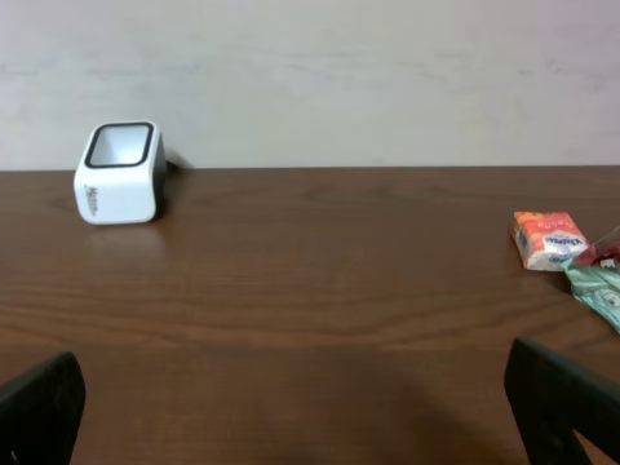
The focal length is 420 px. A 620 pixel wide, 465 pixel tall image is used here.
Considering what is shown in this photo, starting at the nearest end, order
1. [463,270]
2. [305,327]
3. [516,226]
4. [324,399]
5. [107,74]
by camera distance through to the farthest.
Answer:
1. [324,399]
2. [305,327]
3. [463,270]
4. [516,226]
5. [107,74]

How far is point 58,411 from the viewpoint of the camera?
82 millimetres

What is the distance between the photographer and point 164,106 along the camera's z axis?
569 mm

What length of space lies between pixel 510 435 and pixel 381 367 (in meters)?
0.09

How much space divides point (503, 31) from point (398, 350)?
1.430 ft

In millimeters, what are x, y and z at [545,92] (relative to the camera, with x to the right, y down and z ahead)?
(312, -186, 570)

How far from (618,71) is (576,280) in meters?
0.36

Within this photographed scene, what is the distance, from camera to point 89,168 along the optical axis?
453 mm

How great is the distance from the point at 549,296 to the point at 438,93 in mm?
311

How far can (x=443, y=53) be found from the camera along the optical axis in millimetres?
543

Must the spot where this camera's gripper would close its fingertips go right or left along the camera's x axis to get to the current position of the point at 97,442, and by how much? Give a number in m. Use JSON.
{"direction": "left", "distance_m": 0.127}

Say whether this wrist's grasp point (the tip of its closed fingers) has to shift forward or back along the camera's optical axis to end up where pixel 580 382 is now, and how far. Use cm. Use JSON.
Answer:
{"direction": "back", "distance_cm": 1.9}

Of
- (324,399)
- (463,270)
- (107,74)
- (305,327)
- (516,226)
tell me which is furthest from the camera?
(107,74)

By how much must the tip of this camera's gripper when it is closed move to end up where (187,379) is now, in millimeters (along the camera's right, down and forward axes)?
(-82, 71, 201)

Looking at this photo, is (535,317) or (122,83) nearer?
(535,317)

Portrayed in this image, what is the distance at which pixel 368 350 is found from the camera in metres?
0.32

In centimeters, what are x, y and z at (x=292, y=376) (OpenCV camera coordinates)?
(-1.3, 10.3, 30.0)

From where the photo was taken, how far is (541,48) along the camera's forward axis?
0.54 meters

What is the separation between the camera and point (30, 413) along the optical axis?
0.241ft

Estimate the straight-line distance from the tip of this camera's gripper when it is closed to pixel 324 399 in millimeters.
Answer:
205

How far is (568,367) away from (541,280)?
1.168 feet

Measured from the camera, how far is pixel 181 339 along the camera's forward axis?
1.078 feet

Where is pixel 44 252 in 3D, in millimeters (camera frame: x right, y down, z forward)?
(-283, 21, 429)

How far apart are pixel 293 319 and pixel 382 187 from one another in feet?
0.90

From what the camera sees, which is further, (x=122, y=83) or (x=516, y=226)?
(x=122, y=83)

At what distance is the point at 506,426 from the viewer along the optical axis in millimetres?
269

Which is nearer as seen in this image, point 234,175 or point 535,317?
point 535,317
